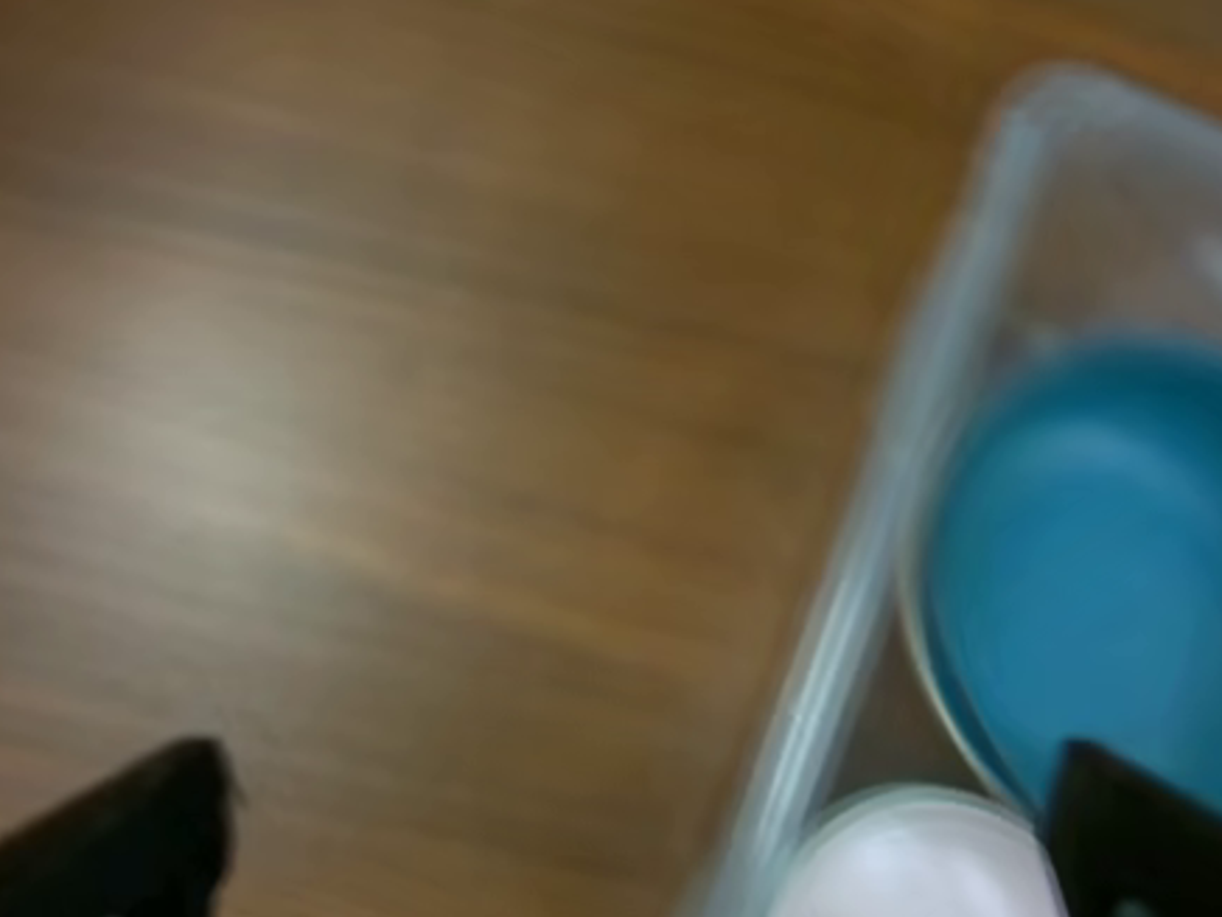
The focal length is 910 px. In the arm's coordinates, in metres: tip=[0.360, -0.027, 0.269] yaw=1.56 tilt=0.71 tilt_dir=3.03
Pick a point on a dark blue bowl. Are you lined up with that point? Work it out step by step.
Dark blue bowl: at (1167, 609)
Spot straight below the gripper: (576, 713)
Offset right in the image: about 0.244 m
Offset up in the image: about 0.043 m
Image right, in the arm's axes = (cos(yaw), sin(yaw)) = (cos(1.56), sin(1.56)) = (0.011, 1.000)
Image up, in the arm's axes = (-sin(yaw), cos(yaw)) = (-1.000, 0.011)
Move = offset right * image right + offset up * image up = 0.244 * (0.011, 1.000) + 0.043 * (-1.000, 0.011) = (-0.040, 0.244) m
New position = tip + move = (0.360, -0.027) + (-0.040, 0.244) = (0.320, 0.217) m
Length of the move = sqrt((-0.040)^2 + 0.244^2) = 0.247 m
Lined up (within 0.02 m)? 0.247 >= 0.02, so no
